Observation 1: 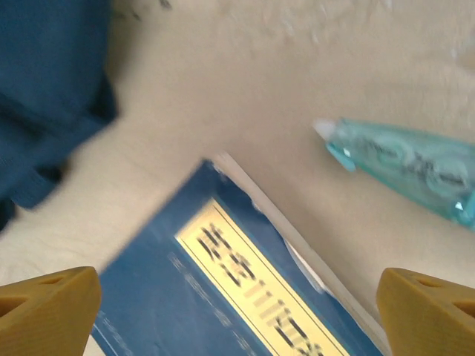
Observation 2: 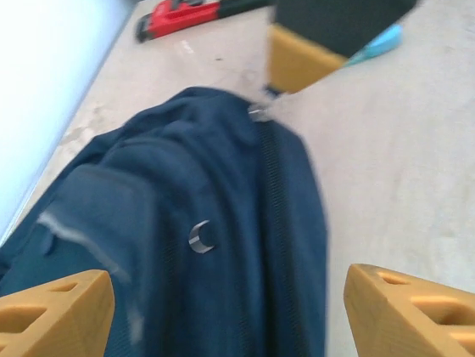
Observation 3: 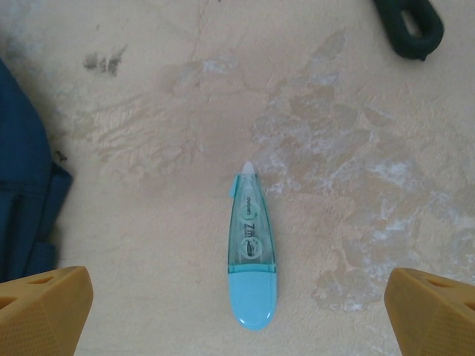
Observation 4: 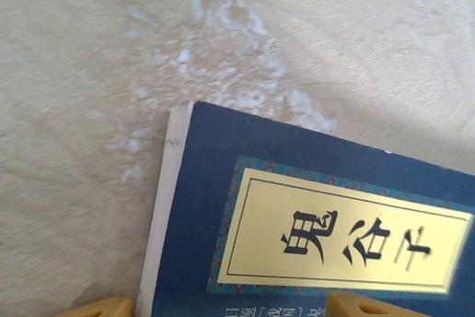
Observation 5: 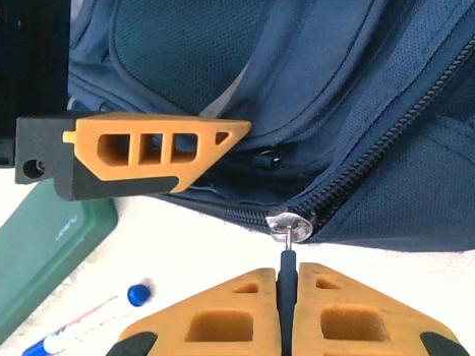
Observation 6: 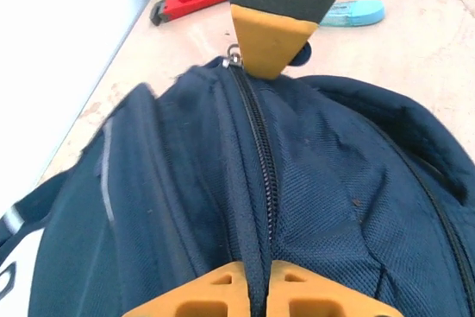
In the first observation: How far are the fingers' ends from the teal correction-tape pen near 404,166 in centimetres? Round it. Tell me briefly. Around 8cm to the teal correction-tape pen near 404,166.
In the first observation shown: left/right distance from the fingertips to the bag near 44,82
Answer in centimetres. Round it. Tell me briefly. For the bag near 44,82: 9cm left.
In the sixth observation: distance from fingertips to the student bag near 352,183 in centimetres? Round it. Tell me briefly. 5cm from the fingertips.
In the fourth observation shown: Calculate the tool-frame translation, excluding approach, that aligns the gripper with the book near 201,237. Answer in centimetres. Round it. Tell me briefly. Slide 1cm left and 2cm up.
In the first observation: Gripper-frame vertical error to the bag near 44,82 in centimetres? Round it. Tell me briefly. Target offset 5cm up.
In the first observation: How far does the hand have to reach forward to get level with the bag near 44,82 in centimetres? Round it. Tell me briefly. The bag near 44,82 is 7cm ahead.
